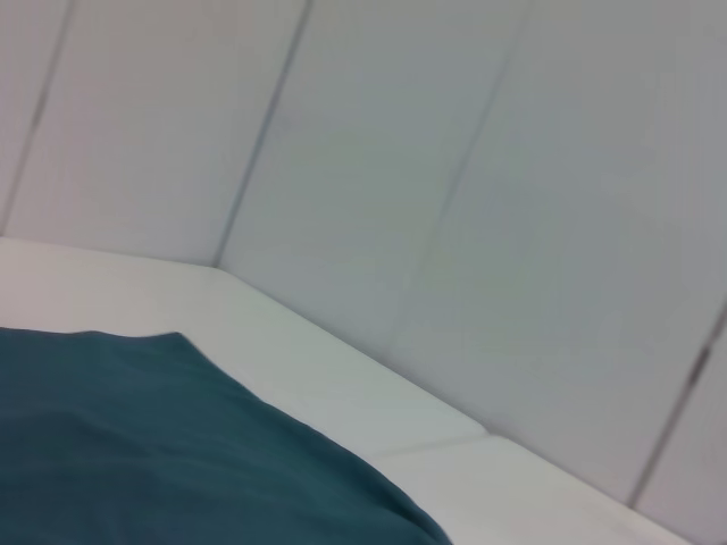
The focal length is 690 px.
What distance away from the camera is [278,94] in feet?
3.849

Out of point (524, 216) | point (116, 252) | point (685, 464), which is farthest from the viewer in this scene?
point (116, 252)

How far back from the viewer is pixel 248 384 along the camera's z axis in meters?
0.729

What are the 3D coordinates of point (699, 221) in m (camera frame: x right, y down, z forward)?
(0.387, -0.063, 0.788)

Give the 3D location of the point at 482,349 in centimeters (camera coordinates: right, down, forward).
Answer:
(17.0, 9.7, 93.2)

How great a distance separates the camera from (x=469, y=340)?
945 mm

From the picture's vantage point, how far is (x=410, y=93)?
1.030 meters

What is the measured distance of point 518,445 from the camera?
2.886 ft

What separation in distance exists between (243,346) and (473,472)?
30.8 centimetres

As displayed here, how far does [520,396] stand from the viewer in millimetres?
895

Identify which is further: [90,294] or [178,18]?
[178,18]

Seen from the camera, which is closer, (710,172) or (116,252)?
(710,172)

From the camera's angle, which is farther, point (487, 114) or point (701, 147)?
point (487, 114)

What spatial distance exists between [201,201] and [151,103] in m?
0.191

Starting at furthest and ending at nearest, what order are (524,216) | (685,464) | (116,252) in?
(116,252)
(524,216)
(685,464)

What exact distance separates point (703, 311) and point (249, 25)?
2.496ft

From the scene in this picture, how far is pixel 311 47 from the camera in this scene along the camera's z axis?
114.1cm

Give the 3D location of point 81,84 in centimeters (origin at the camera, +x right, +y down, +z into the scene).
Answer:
(-36.2, -25.5, 92.2)

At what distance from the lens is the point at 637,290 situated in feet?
2.694

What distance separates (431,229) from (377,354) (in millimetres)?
203

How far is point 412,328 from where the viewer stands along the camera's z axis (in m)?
0.999

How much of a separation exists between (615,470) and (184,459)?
1.759ft

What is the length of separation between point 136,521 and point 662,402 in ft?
1.997
